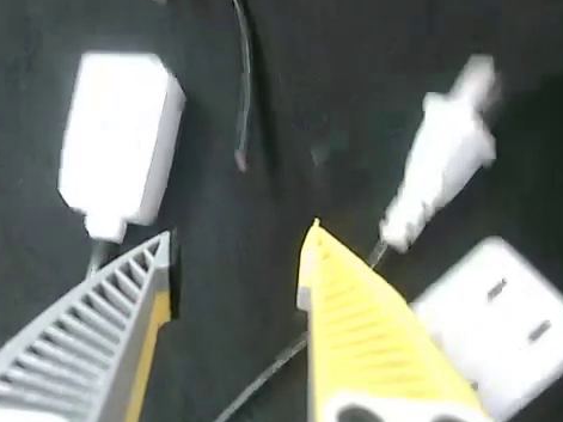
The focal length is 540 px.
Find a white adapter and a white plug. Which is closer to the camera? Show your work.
White adapter: at (128, 99), depth: about 17.2 cm
White plug: at (452, 145), depth: about 14.7 cm
Compare the depths: 14.7 < 17.2
Closer: white plug
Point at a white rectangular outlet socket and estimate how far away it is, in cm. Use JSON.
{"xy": [508, 330], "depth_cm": 13.1}
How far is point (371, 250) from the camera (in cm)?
16.0
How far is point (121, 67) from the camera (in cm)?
17.6
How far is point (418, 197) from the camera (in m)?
0.151
